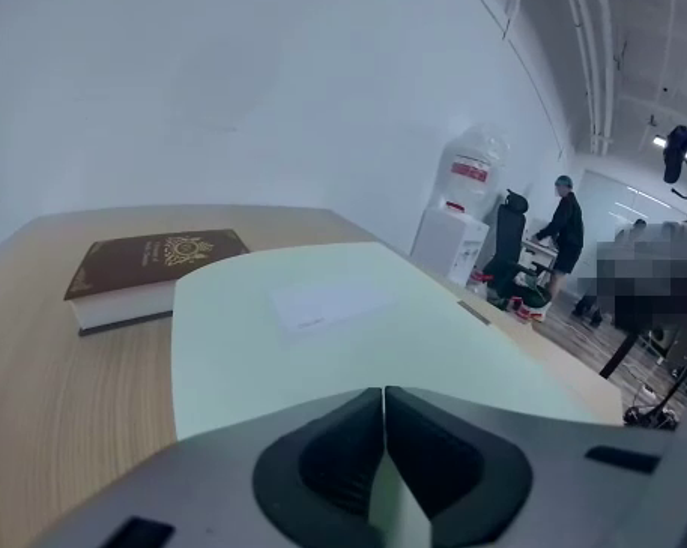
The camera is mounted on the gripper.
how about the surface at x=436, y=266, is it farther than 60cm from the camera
yes
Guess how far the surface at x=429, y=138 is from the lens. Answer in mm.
989mm.
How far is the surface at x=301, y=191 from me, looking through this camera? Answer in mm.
It's roughly 824mm from the lens.
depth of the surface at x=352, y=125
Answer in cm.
78.3cm from the camera.
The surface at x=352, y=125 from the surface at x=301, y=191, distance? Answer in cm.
Just about 32.5cm.
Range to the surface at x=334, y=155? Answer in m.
The depth is 0.815m.
